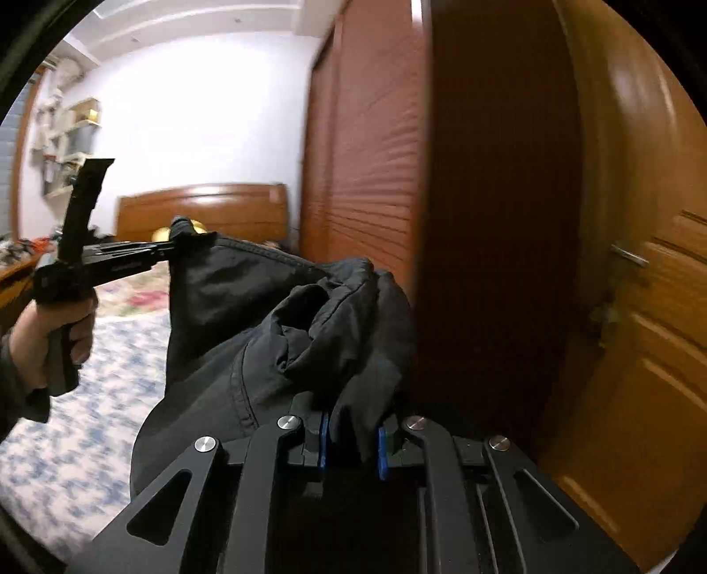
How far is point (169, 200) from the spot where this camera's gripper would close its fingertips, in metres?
2.07

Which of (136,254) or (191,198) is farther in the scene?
(191,198)

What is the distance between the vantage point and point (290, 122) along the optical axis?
1.75 m

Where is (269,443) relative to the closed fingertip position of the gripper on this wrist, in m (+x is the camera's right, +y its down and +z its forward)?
(-0.024, 0.006, -0.061)

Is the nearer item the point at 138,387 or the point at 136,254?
the point at 136,254

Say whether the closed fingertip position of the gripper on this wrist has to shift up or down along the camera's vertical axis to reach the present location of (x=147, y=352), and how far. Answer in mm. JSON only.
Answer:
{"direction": "down", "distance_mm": 130}

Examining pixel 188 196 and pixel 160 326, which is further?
pixel 188 196

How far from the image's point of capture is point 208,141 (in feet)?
5.25

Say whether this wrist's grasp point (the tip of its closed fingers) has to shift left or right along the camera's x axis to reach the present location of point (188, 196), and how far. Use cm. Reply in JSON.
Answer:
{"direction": "left", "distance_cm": 115.1}

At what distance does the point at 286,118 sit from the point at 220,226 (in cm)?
96.7

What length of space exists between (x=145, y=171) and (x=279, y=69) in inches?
51.27

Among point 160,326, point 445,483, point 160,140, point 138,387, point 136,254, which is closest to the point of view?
point 445,483

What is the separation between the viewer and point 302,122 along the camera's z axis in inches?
70.02

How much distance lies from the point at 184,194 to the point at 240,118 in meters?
0.70

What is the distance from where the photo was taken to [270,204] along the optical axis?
1.88m

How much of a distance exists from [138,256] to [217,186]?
1884 mm

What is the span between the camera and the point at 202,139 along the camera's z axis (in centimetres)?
157.7

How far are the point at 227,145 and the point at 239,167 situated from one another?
208mm

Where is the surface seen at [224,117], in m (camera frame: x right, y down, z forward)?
(-0.937, -1.340, 1.576)

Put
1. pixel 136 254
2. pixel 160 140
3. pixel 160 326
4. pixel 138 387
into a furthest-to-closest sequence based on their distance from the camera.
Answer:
1. pixel 160 140
2. pixel 160 326
3. pixel 138 387
4. pixel 136 254

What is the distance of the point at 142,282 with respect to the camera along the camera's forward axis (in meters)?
1.17

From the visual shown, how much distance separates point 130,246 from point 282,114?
2.07 metres

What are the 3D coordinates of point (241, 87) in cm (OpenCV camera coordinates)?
(-82.1, -160.2, 152.2)

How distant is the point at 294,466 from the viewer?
6.6cm

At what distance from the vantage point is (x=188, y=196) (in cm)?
162.6

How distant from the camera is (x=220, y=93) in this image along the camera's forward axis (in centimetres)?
148.7

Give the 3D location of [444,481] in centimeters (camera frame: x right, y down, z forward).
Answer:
(2.3, 4.5, 5.2)
